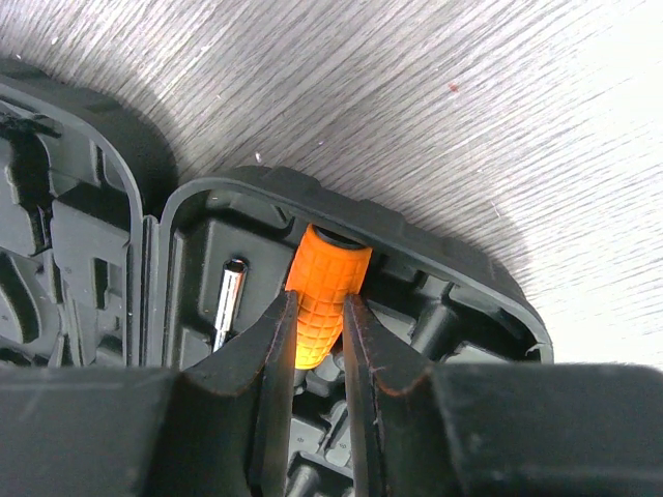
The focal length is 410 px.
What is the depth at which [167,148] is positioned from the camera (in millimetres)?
164

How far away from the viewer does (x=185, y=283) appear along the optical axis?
0.528 ft

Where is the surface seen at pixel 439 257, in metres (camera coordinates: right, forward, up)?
(0.035, 0.126, -0.001)

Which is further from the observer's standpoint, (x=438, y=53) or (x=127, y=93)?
(x=127, y=93)

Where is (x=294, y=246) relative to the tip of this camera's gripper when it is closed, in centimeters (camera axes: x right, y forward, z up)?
(-1.0, 0.9, 2.0)

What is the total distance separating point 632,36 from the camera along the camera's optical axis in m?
0.109

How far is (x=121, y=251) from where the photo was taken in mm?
163

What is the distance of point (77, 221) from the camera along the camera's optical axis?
0.162 metres

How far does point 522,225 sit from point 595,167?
2.8cm

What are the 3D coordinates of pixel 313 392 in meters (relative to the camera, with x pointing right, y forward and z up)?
(-0.006, 0.202, -0.069)

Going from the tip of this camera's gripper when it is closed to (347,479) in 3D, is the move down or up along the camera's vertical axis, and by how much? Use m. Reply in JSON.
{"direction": "down", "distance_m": 0.109}

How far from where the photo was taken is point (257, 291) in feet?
0.548

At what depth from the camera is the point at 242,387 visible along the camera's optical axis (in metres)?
0.065

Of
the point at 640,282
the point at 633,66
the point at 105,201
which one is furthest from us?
the point at 105,201

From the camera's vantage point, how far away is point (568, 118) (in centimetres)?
12.2

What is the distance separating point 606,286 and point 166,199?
0.558 ft

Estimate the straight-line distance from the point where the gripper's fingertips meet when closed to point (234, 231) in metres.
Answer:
0.043

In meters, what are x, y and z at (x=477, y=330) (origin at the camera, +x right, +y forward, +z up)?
(0.056, 0.149, -0.029)

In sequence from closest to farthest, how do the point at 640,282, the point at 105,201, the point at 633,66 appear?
the point at 633,66 < the point at 640,282 < the point at 105,201

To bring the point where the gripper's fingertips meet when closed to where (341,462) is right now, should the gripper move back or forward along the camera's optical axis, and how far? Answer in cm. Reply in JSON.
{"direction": "forward", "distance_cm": 5.0}

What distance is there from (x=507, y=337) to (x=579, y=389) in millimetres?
125

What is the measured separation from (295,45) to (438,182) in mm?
67

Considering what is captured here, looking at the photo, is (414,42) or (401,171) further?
(401,171)

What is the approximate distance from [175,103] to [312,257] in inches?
3.14

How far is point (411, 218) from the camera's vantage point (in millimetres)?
152

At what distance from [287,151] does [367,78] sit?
3.9 centimetres
